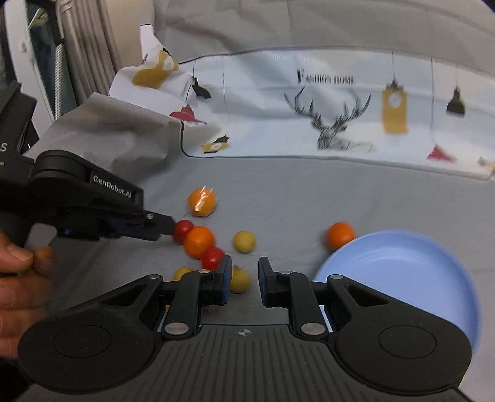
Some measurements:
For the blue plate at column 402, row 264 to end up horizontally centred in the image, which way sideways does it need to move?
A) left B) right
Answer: A
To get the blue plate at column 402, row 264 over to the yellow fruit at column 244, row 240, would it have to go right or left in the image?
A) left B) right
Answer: A
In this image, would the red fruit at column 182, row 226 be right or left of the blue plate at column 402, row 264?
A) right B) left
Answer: B
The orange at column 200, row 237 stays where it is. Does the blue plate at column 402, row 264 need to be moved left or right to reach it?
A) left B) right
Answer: A
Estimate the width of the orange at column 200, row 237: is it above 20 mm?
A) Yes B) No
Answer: A
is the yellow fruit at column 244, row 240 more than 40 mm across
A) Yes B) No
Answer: B
